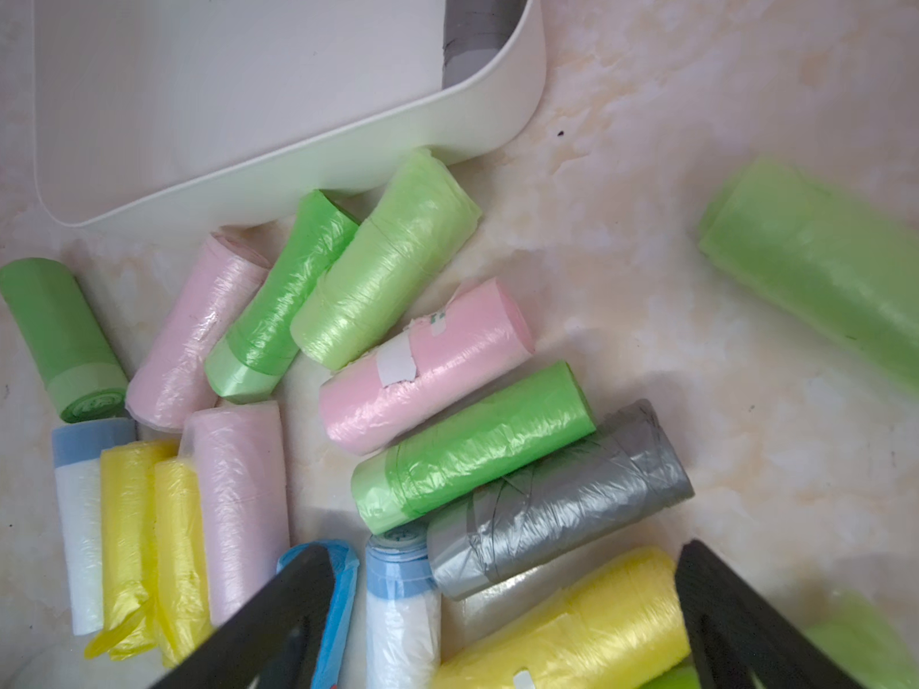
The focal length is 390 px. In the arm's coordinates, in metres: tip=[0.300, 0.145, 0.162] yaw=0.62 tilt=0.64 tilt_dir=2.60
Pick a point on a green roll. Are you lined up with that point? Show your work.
Green roll: pixel (534, 417)
Spot straight below the gripper: (559, 476)
Gap right in the image ≈ -0.013 m
Gap up in the image ≈ 0.028 m
Image right, in the arm's axes = (cos(yaw), sin(yaw)) = (cos(0.62), sin(0.62)) = (0.814, 0.581)
Image up, in the arm's axes = (-sin(yaw), cos(yaw)) = (-0.581, 0.814)
Move = gap right × image right + gap up × image up = -0.013 × (0.814, 0.581) + 0.028 × (-0.581, 0.814) = (-0.027, 0.015) m
Goal = tip + move = (0.300, 0.145) + (-0.027, 0.015) = (0.273, 0.160) m
Distance to move = √((-0.027)² + 0.015²) = 0.031 m
Lined up (within 0.02 m)? 0.031 ≥ 0.02, so no
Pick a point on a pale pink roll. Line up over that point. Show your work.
Pale pink roll: pixel (170, 391)
Spot straight below the gripper: (559, 476)
Gap right in the image ≈ -0.273 m
Gap up in the image ≈ 0.039 m
Image right, in the arm's axes = (cos(yaw), sin(yaw)) = (cos(0.62), sin(0.62)) = (0.814, 0.581)
Image up, in the arm's axes = (-sin(yaw), cos(yaw)) = (-0.581, 0.814)
Move = gap right × image right + gap up × image up = -0.273 × (0.814, 0.581) + 0.039 × (-0.581, 0.814) = (-0.245, -0.127) m
Goal = tip + move = (0.300, 0.145) + (-0.245, -0.127) = (0.055, 0.018) m
Distance to move = √((-0.245)² + (-0.127)²) = 0.276 m
Lined up before the move (within 0.02 m)? 0.276 ≥ 0.02, so no
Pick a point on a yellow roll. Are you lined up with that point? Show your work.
Yellow roll: pixel (603, 637)
Spot straight below the gripper: (559, 476)
Gap right in the image ≈ 0.021 m
Gap up in the image ≈ -0.069 m
Image right, in the arm's axes = (cos(yaw), sin(yaw)) = (cos(0.62), sin(0.62)) = (0.814, 0.581)
Image up, in the arm's axes = (-sin(yaw), cos(yaw)) = (-0.581, 0.814)
Move = gap right × image right + gap up × image up = 0.021 × (0.814, 0.581) + (-0.069) × (-0.581, 0.814) = (0.057, -0.044) m
Goal = tip + move = (0.300, 0.145) + (0.057, -0.044) = (0.357, 0.101) m
Distance to move = √(0.057² + (-0.044)²) = 0.072 m
Lined up (within 0.02 m)? 0.072 ≥ 0.02, so no
